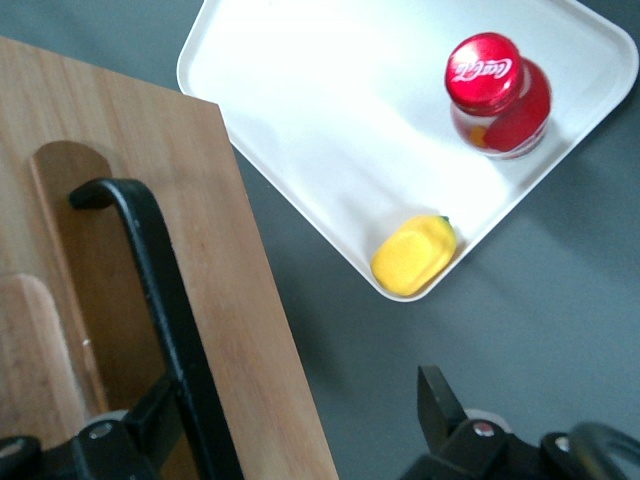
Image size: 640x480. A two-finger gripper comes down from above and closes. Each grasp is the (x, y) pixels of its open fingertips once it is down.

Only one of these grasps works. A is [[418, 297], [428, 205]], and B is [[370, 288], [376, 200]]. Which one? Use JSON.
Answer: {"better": "A", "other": "slips"}

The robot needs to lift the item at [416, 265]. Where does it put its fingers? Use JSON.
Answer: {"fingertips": [[391, 222], [447, 280]]}

